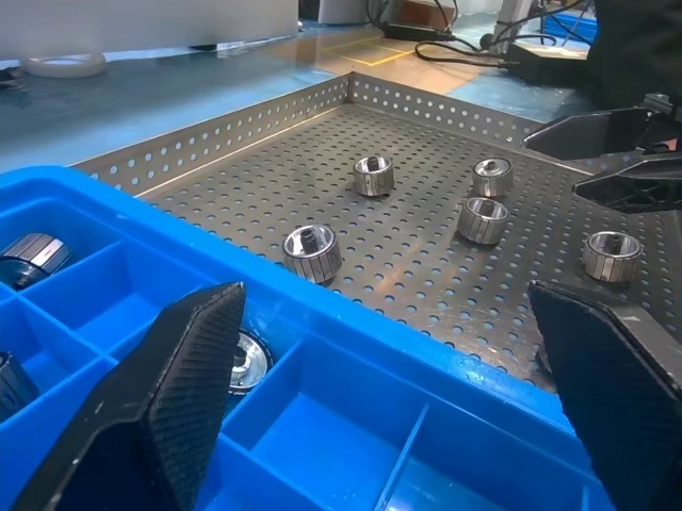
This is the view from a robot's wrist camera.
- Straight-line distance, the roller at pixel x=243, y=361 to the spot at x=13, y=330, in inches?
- Approximately 4.0 inches.
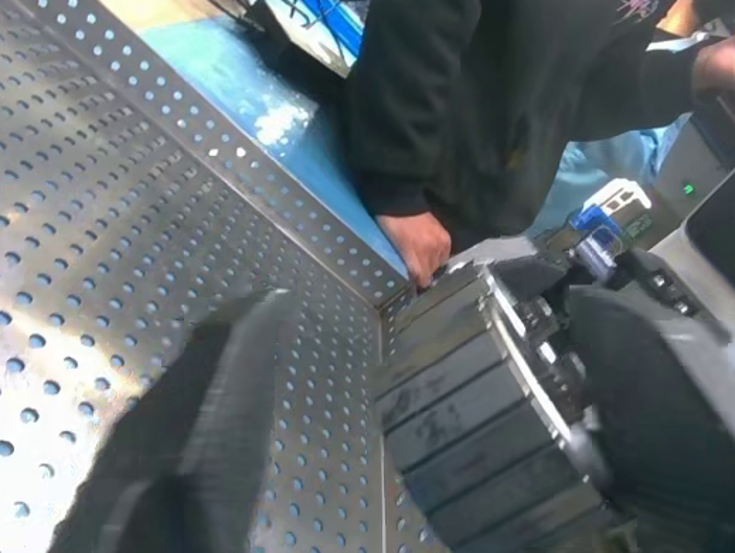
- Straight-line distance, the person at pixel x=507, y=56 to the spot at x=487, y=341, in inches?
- Approximately 24.0 inches.
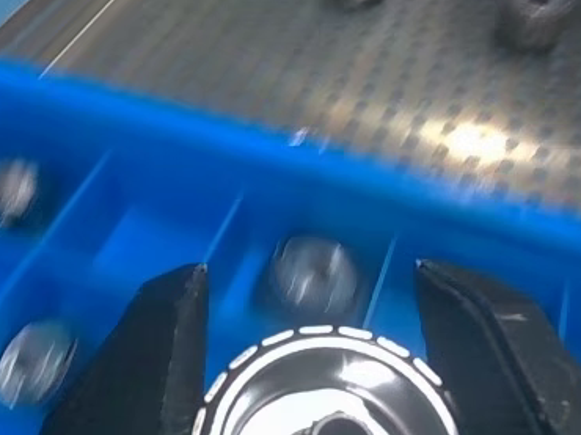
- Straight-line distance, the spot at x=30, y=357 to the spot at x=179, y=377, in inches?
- Approximately 5.4 inches.
